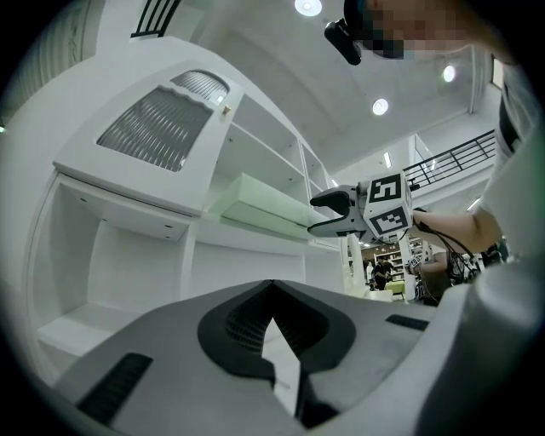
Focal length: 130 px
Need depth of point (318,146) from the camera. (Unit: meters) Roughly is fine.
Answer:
Approx. 4.79 m
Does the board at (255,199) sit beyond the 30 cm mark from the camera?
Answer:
No
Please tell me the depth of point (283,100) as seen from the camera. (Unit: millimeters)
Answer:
Approx. 3169 mm
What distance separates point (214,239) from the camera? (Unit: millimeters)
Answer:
Approx. 362 mm
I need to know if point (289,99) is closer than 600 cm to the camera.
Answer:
Yes
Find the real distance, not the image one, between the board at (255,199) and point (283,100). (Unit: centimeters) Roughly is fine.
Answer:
Approx. 470 cm
